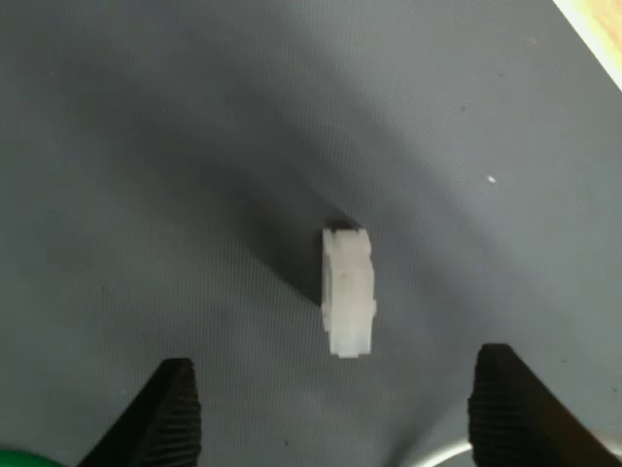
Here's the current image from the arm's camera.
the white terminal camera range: 13.7 centimeters
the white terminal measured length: 3.3 centimeters
